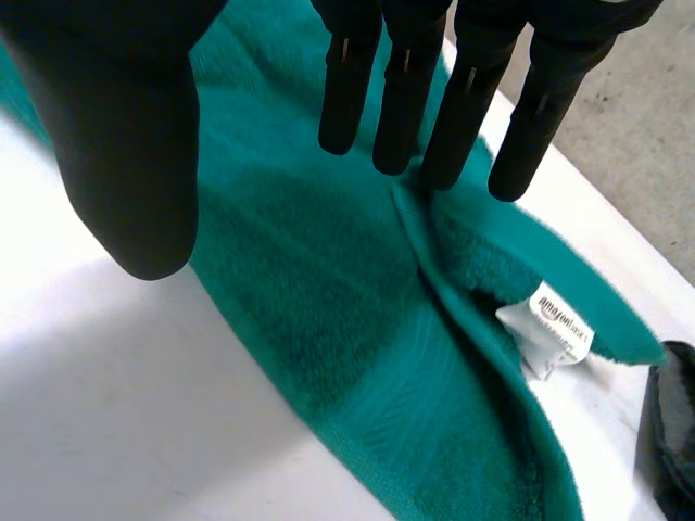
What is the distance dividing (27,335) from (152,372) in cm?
3.2

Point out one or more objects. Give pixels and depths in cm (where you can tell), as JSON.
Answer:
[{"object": "white label", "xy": [556, 331], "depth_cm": 19.2}, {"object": "towel", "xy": [358, 327]}]

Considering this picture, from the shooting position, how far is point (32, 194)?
5.16 inches

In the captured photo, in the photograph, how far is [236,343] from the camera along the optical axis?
0.451ft

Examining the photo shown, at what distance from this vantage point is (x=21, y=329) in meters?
0.108

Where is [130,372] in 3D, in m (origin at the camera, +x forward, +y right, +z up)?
(0.115, -0.058, -0.031)

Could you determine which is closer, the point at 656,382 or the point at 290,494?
the point at 290,494

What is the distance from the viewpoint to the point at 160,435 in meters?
0.110

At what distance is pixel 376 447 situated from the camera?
0.139 metres

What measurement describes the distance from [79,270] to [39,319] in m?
0.018

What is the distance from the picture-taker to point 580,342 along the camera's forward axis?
19.5cm

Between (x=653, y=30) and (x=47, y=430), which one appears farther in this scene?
(x=653, y=30)

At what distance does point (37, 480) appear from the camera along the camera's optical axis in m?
0.092

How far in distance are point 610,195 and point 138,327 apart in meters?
0.592

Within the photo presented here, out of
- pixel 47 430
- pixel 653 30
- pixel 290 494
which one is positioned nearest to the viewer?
pixel 47 430

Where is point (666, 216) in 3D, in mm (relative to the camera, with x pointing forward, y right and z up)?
(515, 392, 49)

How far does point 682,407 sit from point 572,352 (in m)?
0.117

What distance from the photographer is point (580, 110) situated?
545mm
